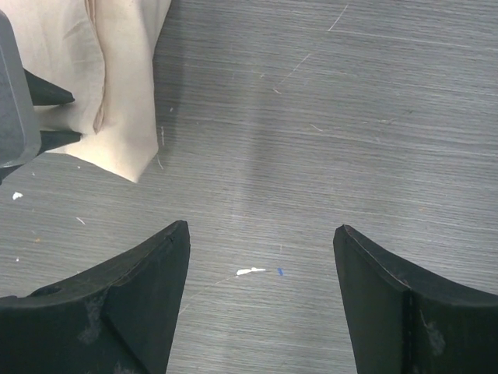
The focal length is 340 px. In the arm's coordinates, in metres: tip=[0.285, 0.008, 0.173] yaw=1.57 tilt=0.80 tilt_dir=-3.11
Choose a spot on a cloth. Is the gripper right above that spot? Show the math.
Cloth: pixel (86, 39)
Where the gripper would land: (268, 198)
Gap right in the picture ~ -0.117 m
Gap up in the picture ~ 0.112 m
Picture right, in the arm's axes = (cos(yaw), sin(yaw)) = (cos(1.57), sin(1.57)) = (0.001, 1.000)
Picture up, in the arm's axes = (-sin(yaw), cos(yaw)) = (-1.000, 0.001)
Move = gap right * picture right + gap up * picture up = -0.117 * (0.001, 1.000) + 0.112 * (-1.000, 0.001) = (-0.112, -0.117) m
Goal = tip + move = (0.285, 0.008) + (-0.112, -0.117) = (0.173, -0.109) m
Distance to move = sqrt((-0.112)**2 + (-0.117)**2) = 0.162 m
Lined up (within 0.02 m)? 0.162 >= 0.02, so no
